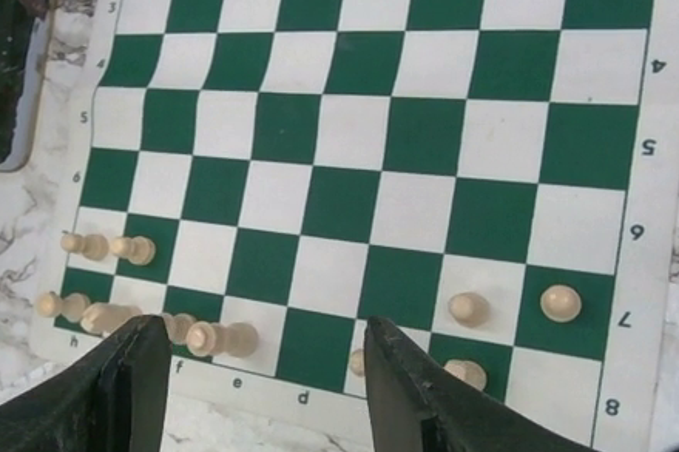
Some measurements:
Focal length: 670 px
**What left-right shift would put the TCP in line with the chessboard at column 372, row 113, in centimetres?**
right 4.8 cm

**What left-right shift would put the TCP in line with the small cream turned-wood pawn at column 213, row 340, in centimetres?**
left 3.0 cm

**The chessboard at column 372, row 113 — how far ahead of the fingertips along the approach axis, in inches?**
7.3 in

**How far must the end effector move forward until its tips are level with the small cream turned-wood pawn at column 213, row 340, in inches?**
3.5 in

